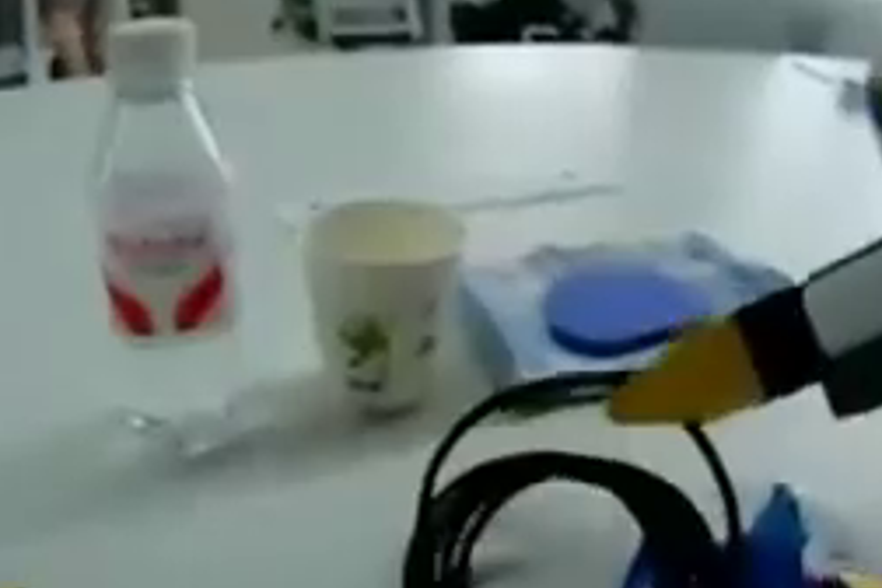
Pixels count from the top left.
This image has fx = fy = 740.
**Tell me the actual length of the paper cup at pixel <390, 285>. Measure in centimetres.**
9.9

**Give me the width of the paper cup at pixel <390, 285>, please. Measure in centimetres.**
5.7

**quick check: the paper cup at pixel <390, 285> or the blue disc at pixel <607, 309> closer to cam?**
paper cup

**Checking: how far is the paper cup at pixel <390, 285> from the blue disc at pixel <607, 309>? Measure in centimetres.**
16.1

